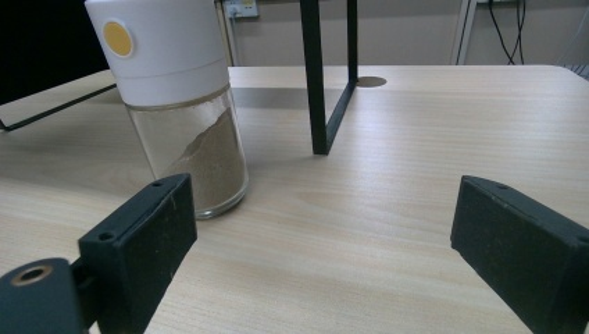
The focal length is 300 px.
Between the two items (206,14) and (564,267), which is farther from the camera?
(206,14)

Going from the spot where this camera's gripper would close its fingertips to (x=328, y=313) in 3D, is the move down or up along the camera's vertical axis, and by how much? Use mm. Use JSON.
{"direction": "down", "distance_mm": 80}

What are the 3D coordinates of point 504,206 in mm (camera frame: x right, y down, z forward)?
(54, 10, 77)

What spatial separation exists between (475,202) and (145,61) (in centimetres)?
19.3

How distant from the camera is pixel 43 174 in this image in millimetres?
341

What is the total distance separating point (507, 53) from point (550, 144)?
166.8 cm

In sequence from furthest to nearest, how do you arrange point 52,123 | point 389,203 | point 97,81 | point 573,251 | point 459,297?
point 97,81 → point 52,123 → point 389,203 → point 459,297 → point 573,251

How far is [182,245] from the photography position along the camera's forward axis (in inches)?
3.41

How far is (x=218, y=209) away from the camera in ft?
0.83

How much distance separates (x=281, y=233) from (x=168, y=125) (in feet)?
0.38

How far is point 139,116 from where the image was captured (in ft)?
0.69

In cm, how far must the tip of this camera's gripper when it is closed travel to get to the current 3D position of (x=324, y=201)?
15.6

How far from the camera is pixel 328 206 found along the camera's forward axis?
0.26 m

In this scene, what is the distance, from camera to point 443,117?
393mm

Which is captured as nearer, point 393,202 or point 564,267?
point 564,267

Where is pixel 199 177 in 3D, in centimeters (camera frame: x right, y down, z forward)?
(-7.4, 0.8, 23.5)

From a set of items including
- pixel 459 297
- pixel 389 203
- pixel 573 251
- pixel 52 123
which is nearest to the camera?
pixel 573 251

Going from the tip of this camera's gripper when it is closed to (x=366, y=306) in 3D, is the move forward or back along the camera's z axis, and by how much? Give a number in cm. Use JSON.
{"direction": "forward", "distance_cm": 6.7}

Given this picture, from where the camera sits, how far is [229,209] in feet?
0.87

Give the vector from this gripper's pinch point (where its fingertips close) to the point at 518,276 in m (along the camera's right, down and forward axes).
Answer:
(0.046, 0.020, -0.039)

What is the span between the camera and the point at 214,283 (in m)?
0.20

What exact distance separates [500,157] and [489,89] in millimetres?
220

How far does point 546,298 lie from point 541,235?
1.4cm

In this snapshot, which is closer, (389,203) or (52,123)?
(389,203)

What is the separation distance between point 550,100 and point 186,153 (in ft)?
1.58

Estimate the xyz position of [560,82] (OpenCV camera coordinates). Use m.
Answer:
(0.417, -0.131, 0.470)

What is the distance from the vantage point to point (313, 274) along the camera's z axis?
20.0cm
